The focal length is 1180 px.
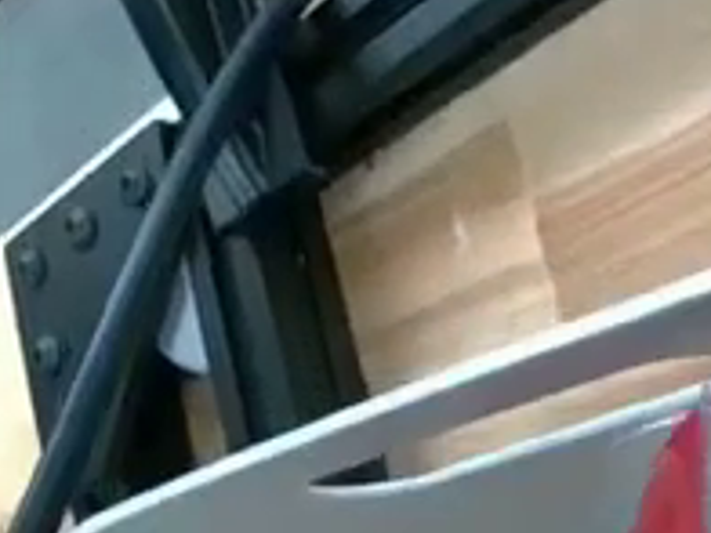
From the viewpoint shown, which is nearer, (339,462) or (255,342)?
(339,462)

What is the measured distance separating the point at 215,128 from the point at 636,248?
7.6cm

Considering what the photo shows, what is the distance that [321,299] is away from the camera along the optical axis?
0.730 feet

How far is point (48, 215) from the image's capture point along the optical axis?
26.0 cm

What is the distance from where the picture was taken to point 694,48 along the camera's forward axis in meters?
0.178

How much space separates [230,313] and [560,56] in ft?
0.247

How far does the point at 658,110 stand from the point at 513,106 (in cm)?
2.9

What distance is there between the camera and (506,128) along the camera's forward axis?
0.204 m

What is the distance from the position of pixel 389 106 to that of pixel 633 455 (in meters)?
0.101

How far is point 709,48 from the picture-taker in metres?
0.177

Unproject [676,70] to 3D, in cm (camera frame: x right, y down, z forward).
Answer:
(4.9, -3.0, 18.0)

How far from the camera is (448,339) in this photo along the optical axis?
0.210 m

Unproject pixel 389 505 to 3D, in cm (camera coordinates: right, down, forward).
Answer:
(0.4, 2.8, 13.8)

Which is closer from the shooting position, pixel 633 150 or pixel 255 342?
pixel 633 150

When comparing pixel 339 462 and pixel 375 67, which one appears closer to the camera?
pixel 339 462

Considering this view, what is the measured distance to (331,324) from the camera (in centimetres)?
22.2

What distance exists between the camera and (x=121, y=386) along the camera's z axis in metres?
0.228

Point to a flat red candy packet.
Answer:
(676,527)
